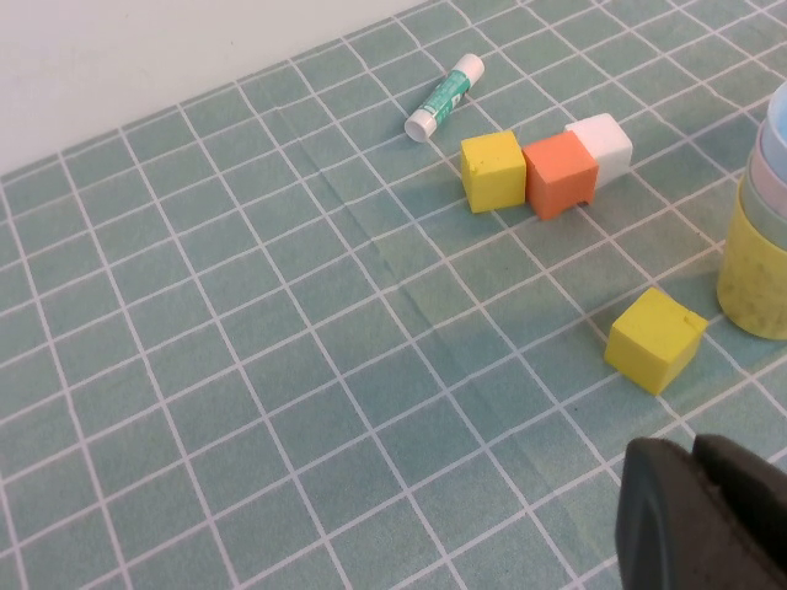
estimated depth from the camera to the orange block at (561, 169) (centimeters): 46
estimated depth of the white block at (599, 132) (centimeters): 48
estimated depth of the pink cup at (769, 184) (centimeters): 34
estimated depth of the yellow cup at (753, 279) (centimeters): 38
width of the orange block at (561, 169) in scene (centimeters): 4
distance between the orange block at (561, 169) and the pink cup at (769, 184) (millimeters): 138
